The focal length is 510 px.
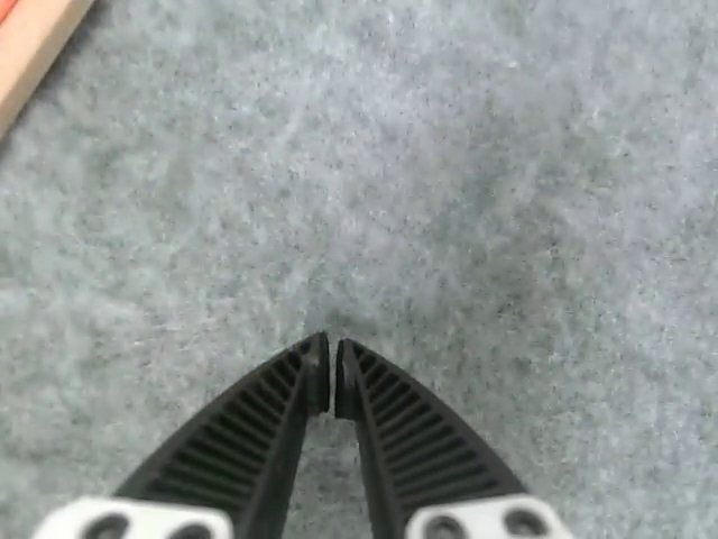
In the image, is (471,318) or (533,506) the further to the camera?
(471,318)

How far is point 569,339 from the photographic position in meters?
0.157

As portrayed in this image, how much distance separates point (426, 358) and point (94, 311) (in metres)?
0.088

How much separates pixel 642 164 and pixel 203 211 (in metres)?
0.141

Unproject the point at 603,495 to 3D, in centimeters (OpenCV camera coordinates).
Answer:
(7.5, 7.0, 15.4)

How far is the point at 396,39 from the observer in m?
0.154

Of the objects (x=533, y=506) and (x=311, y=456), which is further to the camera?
(x=311, y=456)

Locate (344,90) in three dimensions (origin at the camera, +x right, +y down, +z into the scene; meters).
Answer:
(-0.002, -0.050, 0.149)

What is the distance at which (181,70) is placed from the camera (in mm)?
138

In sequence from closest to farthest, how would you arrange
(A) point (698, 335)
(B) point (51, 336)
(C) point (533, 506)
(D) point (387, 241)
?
(C) point (533, 506)
(B) point (51, 336)
(D) point (387, 241)
(A) point (698, 335)

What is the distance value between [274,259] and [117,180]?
0.146 ft

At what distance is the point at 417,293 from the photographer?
14.7 cm

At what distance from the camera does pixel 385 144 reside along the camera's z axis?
0.150 m

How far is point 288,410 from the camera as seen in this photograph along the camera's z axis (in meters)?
0.100

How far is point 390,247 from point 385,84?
49 millimetres

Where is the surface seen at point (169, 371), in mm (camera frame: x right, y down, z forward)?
(-46, 27, 129)

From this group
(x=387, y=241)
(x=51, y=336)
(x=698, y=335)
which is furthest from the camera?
(x=698, y=335)

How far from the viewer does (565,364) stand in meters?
0.155

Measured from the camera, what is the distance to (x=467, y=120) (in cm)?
15.7

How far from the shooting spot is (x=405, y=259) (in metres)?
0.147

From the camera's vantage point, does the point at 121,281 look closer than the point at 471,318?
Yes
